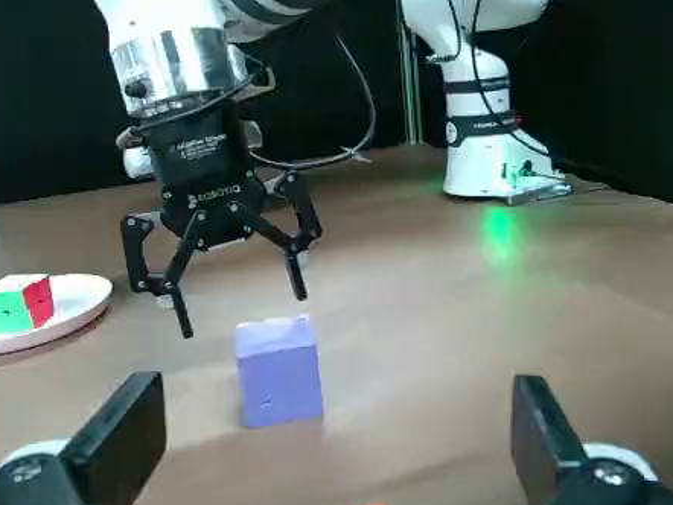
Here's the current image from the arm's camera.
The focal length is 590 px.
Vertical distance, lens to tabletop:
11 in
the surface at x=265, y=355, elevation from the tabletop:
2 in
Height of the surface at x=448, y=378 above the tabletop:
0 in
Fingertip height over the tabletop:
7 in
